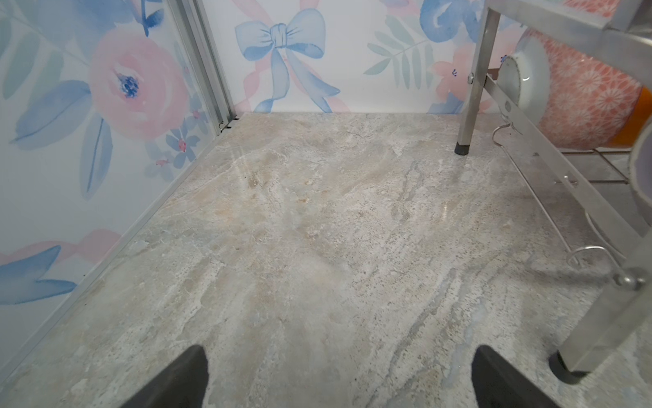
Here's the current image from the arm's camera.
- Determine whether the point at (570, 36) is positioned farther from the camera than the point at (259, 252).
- No.
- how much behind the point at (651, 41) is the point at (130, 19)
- 25.5cm.
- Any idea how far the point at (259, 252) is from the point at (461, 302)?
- 16.6cm.
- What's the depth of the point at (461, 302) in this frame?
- 19.2cm.
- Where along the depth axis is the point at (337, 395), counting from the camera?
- 16.2cm.
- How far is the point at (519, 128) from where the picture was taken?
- 19.8cm.
